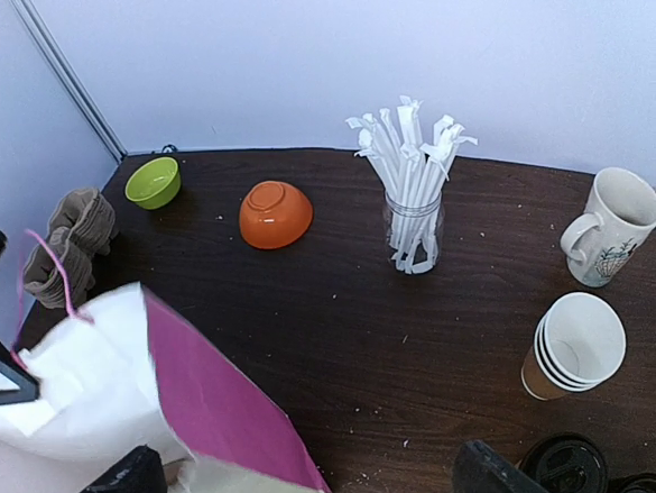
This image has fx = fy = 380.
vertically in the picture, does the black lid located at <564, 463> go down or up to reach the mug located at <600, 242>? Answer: up
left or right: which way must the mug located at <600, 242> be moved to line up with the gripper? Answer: left
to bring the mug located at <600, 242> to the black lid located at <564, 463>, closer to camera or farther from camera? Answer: closer
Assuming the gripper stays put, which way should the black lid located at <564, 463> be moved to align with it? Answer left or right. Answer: left
